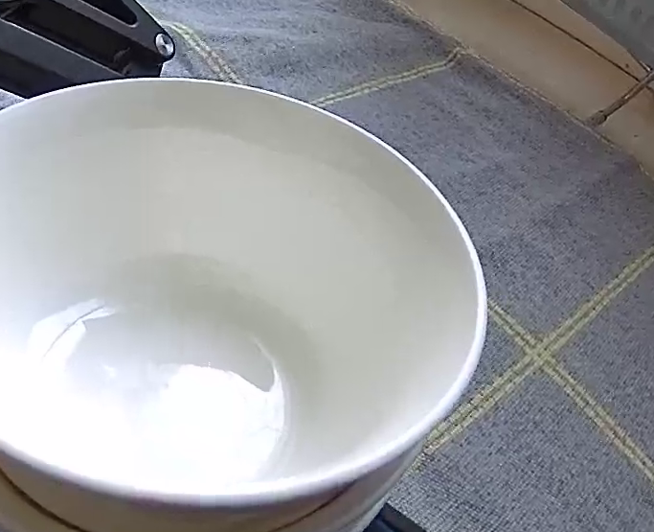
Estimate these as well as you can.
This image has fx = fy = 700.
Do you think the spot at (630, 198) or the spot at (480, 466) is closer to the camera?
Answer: the spot at (480, 466)
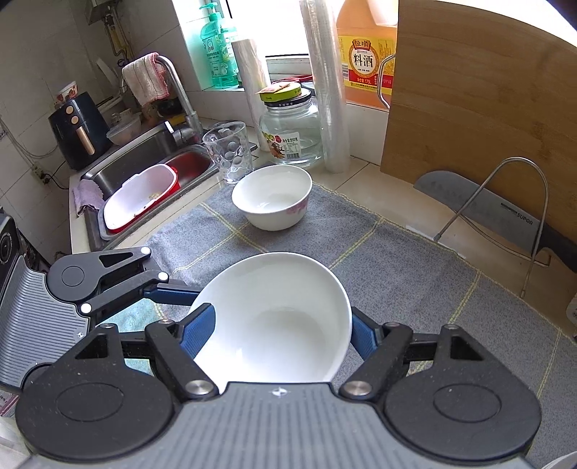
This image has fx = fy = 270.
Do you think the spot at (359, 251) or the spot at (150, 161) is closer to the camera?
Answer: the spot at (359, 251)
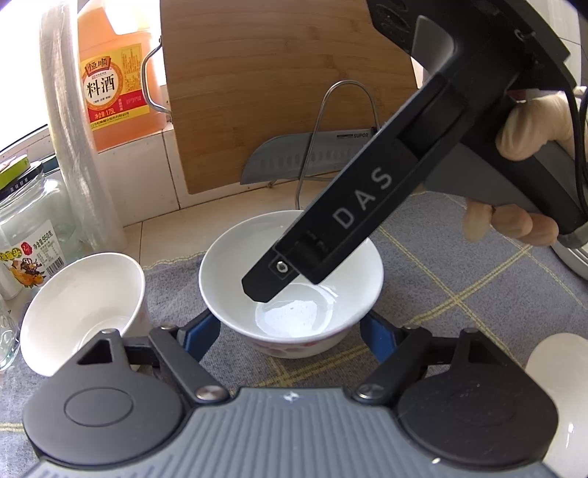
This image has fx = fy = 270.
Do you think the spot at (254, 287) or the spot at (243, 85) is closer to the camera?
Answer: the spot at (254, 287)
